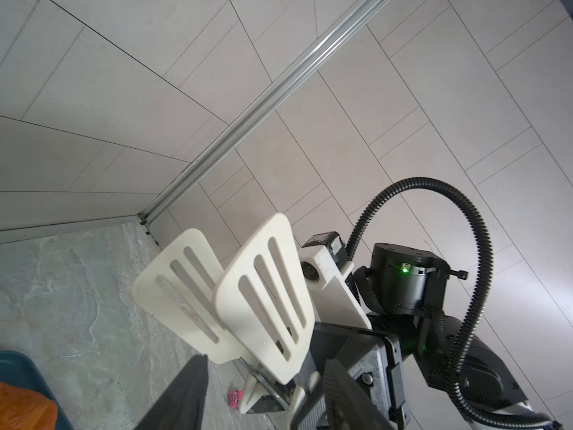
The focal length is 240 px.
What's the z-distance of the blue tray located at column 7, row 366 from the camera?

I'd say 29.4cm.

Say whether the arm needs to shift left or right to align with the blue tray located at column 7, row 366.

It's left for the blue tray located at column 7, row 366.

